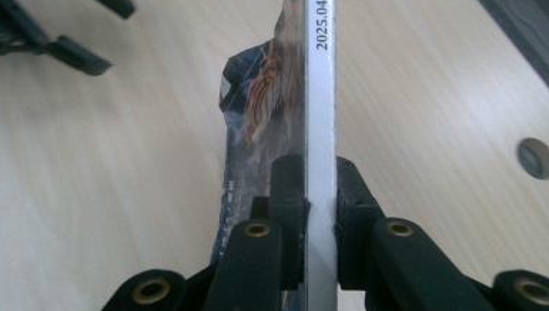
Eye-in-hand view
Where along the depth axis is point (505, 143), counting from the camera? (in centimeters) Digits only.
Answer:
33.8
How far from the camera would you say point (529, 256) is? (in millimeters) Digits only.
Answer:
298
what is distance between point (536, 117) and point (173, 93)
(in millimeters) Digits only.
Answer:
413
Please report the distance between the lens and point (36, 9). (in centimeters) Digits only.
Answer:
32.1
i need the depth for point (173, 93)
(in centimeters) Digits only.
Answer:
30.8
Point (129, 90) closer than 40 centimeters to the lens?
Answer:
yes
